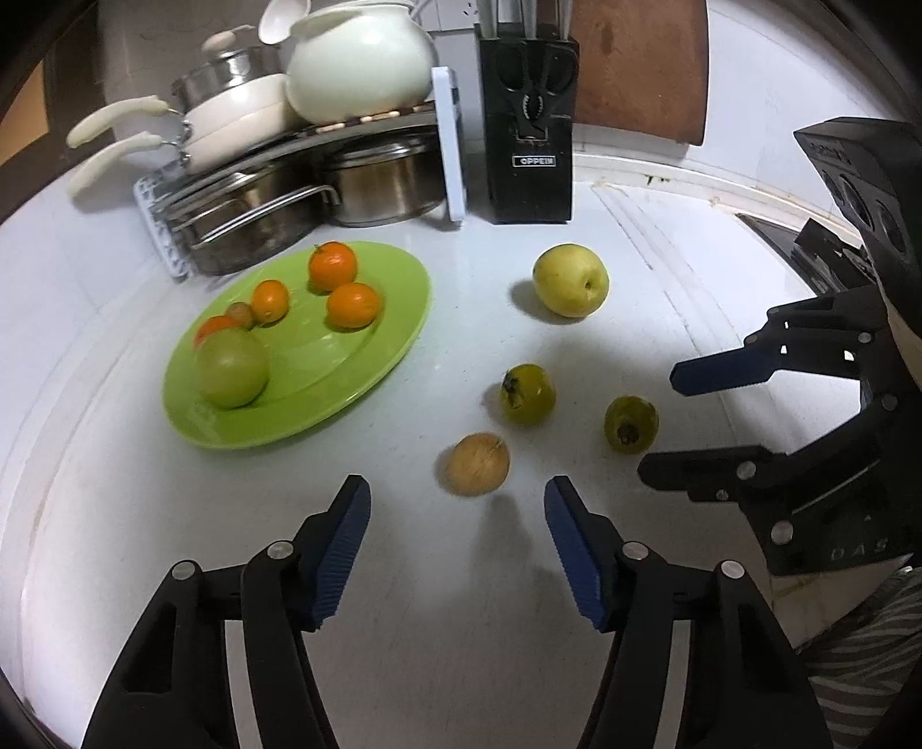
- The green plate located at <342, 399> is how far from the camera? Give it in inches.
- Its depth is about 6.8 in.
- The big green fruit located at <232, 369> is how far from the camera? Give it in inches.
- Its depth is about 6.8 in.
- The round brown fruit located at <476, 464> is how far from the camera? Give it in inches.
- Its depth is about 5.5 in.
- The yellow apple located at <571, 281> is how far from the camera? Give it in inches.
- Its depth is about 7.9 in.
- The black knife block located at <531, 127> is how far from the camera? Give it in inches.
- Its depth is about 10.3 in.
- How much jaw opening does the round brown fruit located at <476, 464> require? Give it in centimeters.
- Something like 2.9 cm.
